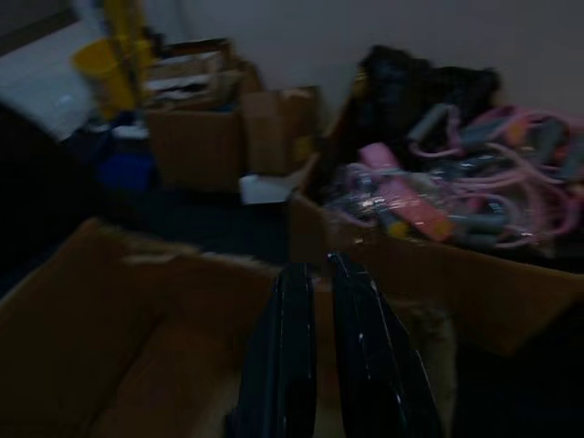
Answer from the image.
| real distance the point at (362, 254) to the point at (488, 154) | 10.4 inches |
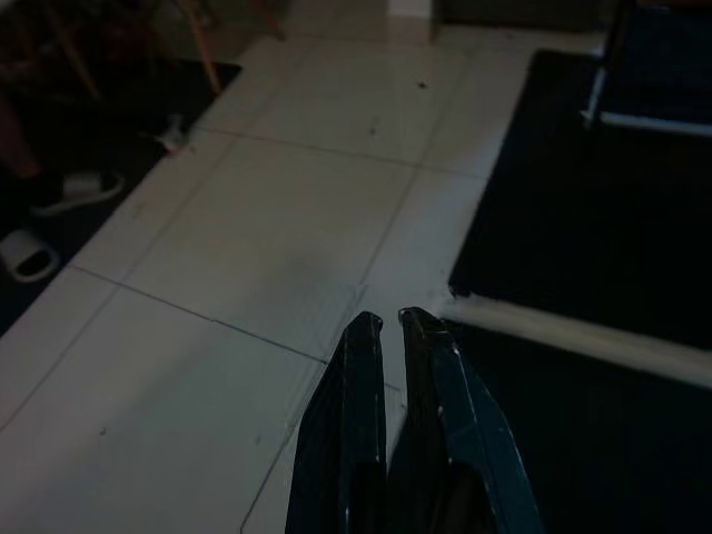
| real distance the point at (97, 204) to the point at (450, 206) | 34.4 inches |
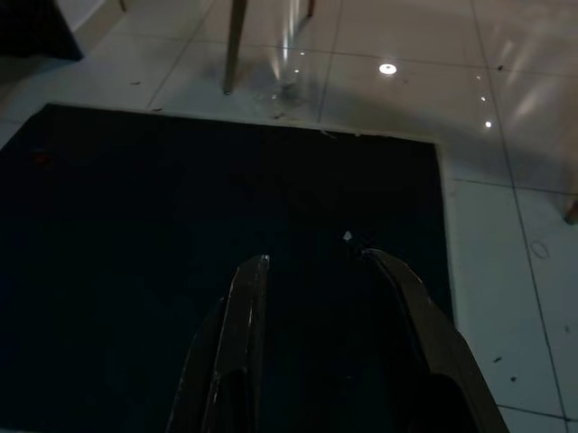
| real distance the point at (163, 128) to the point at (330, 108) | 18.7 inches |
